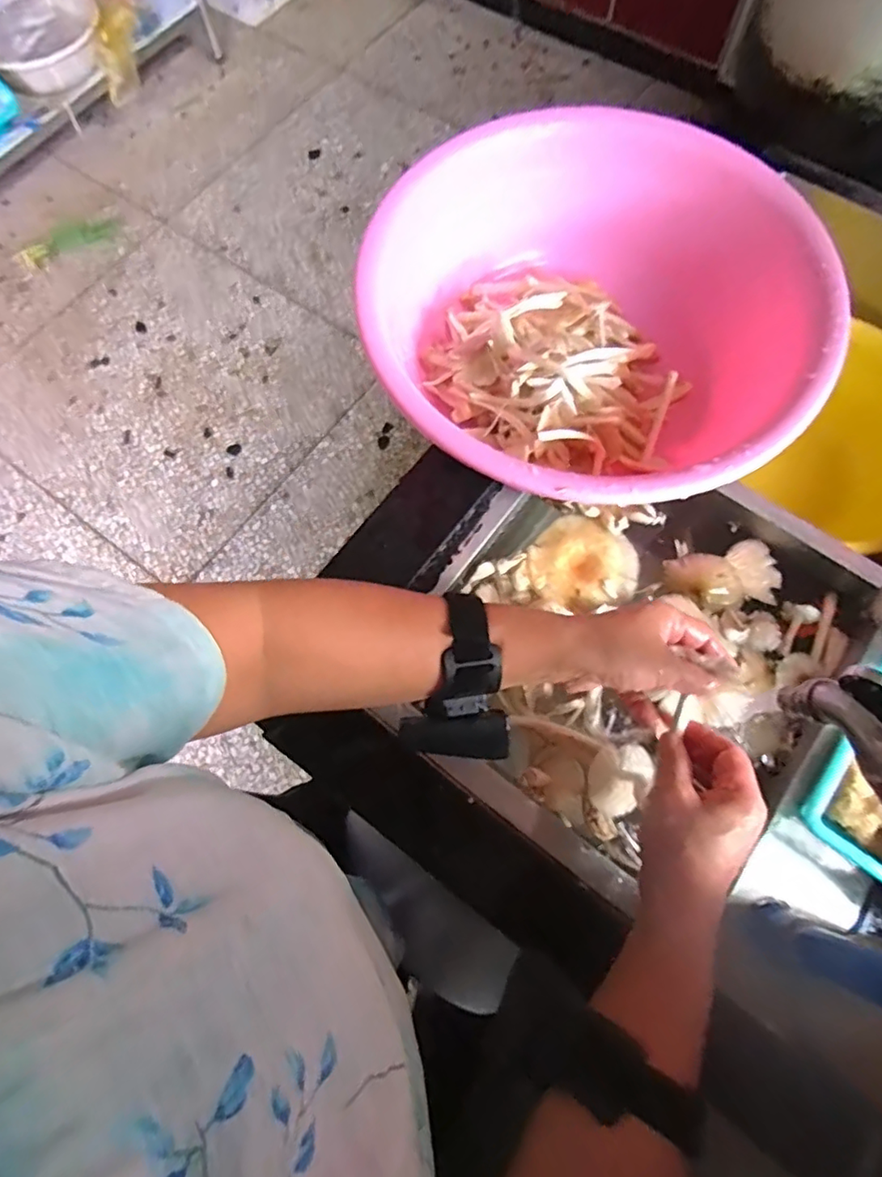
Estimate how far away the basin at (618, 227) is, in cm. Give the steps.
Endpoints: (354, 311), (852, 311)
Actual size ≈ 42.7 cm
Apparent size = 852 − 354 = 498 px
Focal length ≈ 570 px
Distance = focal length × actual size / apparent size = 570 × 42.7 / 498 = 48.9 cm
